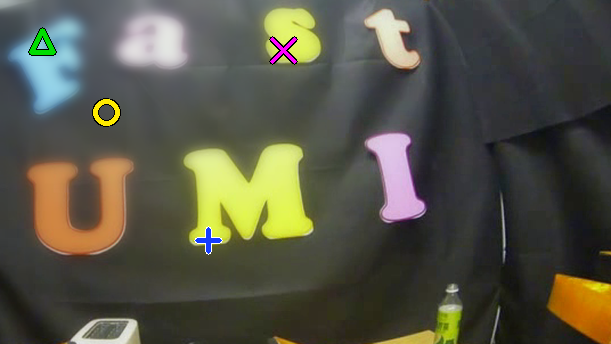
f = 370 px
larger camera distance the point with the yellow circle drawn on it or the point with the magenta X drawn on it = the point with the magenta X drawn on it
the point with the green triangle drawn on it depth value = 33.8in
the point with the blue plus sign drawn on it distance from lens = 36.7in
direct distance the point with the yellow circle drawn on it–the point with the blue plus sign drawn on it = 19.7in
